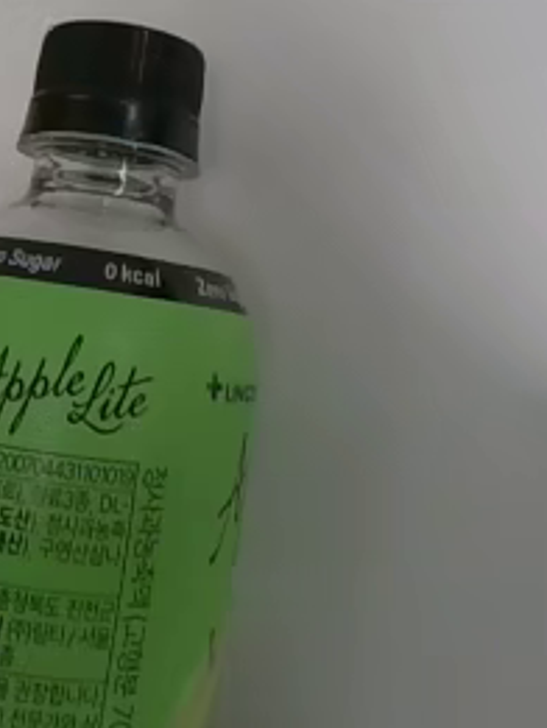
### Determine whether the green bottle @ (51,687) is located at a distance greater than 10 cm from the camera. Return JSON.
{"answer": true}

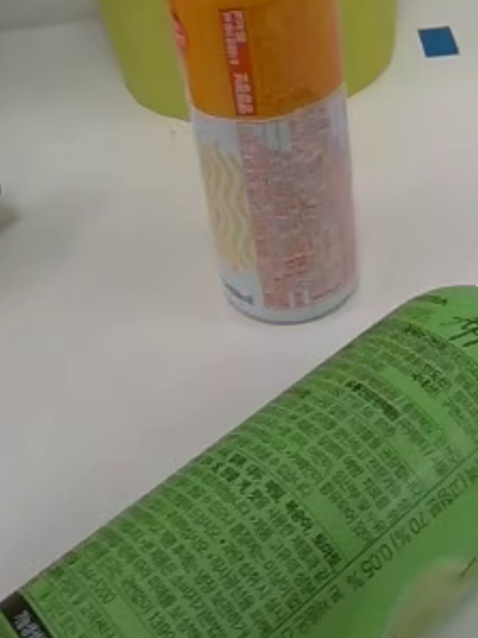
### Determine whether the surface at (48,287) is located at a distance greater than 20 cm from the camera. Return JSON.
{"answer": true}

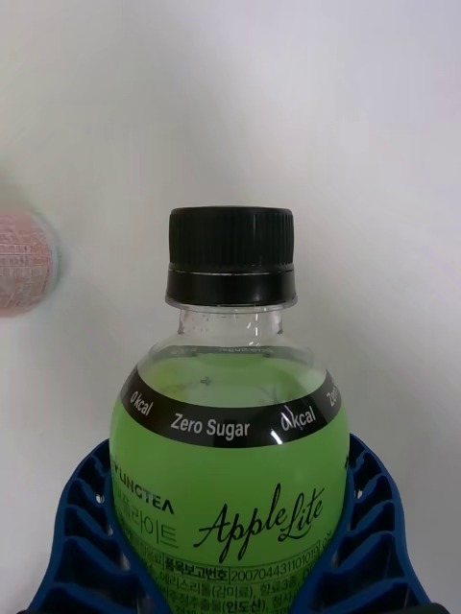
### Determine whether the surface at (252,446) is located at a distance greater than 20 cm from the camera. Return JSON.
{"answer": false}

